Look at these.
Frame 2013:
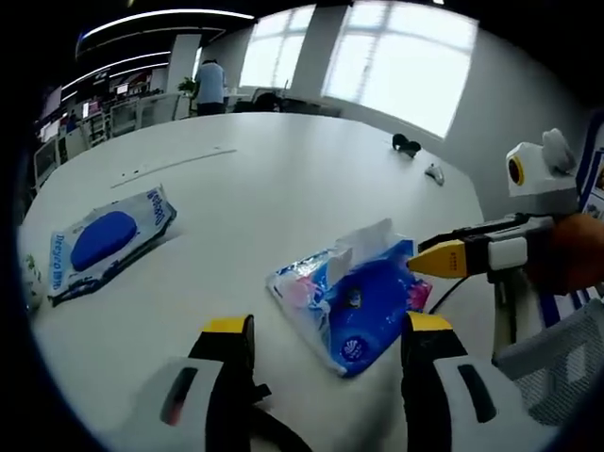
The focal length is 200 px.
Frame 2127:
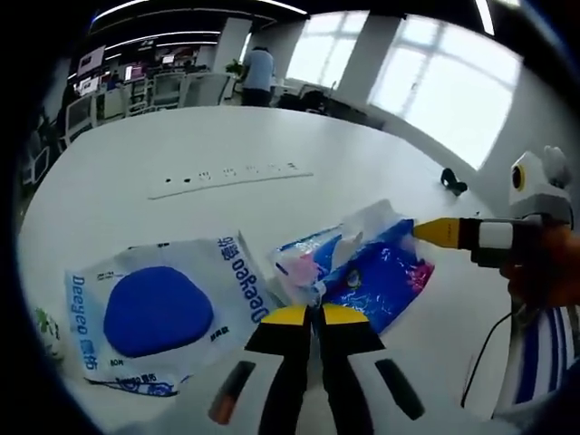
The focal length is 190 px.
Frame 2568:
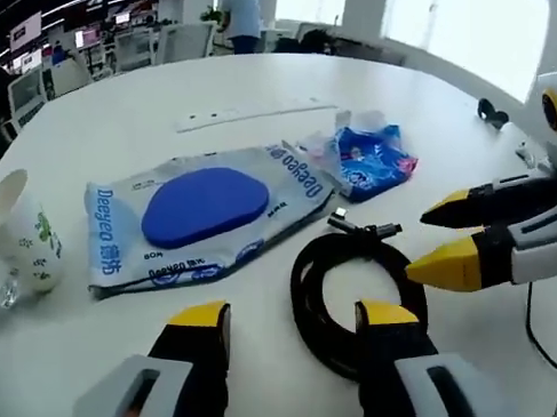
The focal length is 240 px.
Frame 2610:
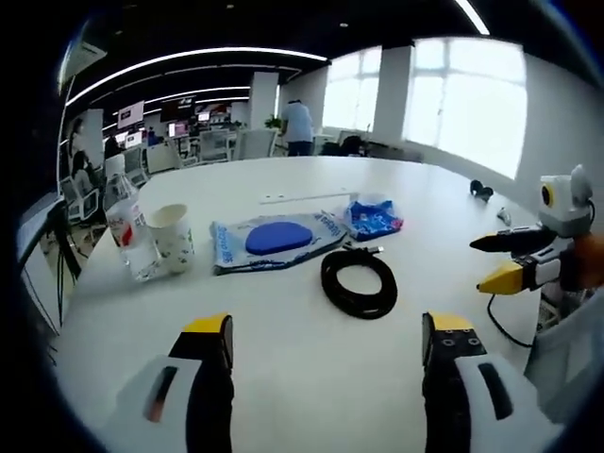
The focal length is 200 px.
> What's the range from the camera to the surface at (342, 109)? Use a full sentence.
The surface at (342, 109) lies at roughly 361.2 centimeters from the camera.
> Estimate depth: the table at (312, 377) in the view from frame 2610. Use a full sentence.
The picture puts the table at (312, 377) in the view from frame 2610 at a depth of 14.4 centimeters.
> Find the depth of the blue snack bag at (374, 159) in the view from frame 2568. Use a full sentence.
The range from the camera to the blue snack bag at (374, 159) in the view from frame 2568 is 26.5 centimeters.
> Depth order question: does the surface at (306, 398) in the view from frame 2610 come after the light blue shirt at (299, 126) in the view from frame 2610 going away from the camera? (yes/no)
No
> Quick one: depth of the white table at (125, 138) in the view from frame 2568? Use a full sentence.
The picture puts the white table at (125, 138) in the view from frame 2568 at a depth of 28.9 centimeters.
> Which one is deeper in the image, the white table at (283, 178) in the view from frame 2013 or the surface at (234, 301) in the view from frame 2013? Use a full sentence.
For the surface at (234, 301) in the view from frame 2013 versus the white table at (283, 178) in the view from frame 2013, the deeper object is the white table at (283, 178) in the view from frame 2013.
